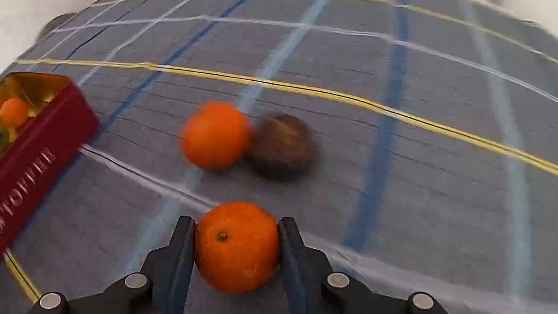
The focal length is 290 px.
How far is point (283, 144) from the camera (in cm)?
14.8
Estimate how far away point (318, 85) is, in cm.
20.8
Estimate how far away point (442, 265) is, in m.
0.107
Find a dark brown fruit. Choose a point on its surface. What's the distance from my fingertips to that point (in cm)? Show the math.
Where the fingertips would meet: at (238, 230), depth ≈ 12.9 cm
Dark brown fruit: at (283, 148), depth ≈ 14.7 cm
Forward = object depth - fingertip depth = 14.7 - 12.9 = 1.8 cm
Right of the fingertips ≈ 2.3 cm
Down from the fingertips ≈ -3.7 cm
Straight-line distance = √(forward² + right² + down²) = √(1.8² + 2.3² + (-3.7)²) = 4.7 cm
